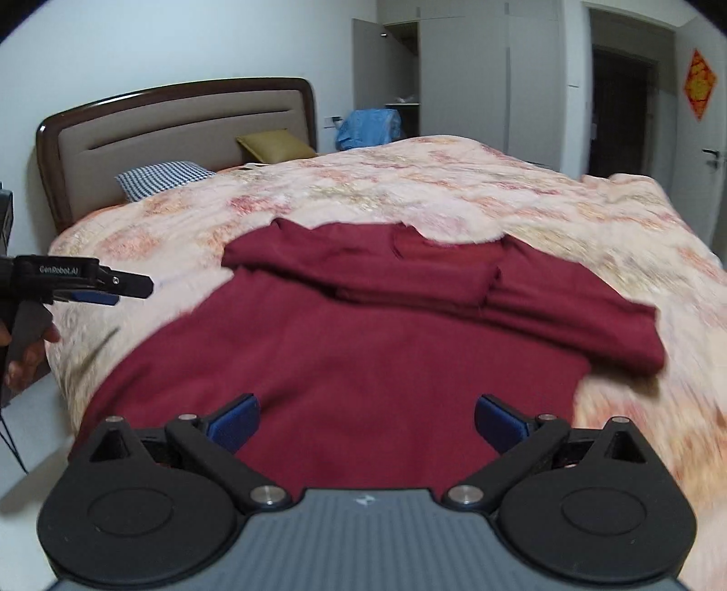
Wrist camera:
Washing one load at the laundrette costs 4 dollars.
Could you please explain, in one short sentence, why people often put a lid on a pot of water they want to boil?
A lid keeps the heat in, so the water boils sooner.
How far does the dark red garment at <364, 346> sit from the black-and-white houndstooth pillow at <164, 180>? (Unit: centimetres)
133
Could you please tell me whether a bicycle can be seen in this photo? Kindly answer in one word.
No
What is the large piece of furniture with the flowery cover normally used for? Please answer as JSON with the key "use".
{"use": "sleeping"}
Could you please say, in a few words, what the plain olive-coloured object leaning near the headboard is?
A cushion
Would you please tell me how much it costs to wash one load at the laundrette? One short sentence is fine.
Washing one load costs 4 dollars.
